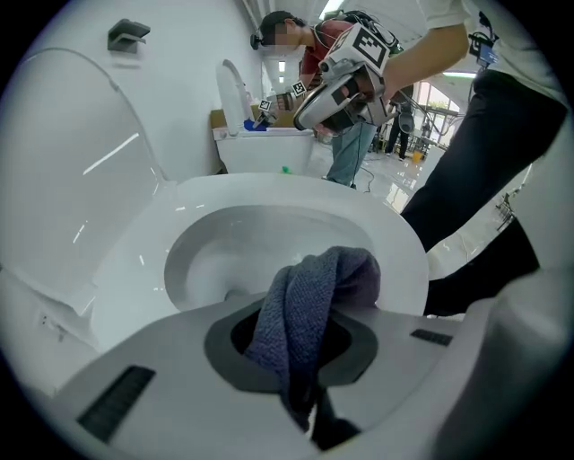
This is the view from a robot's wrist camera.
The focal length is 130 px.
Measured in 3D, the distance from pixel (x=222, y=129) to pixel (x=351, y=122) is 831 mm.
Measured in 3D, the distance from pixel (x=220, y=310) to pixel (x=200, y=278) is 289 mm.
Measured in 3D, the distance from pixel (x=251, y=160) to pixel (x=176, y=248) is 821 mm.
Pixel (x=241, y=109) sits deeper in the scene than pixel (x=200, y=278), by 541 mm.
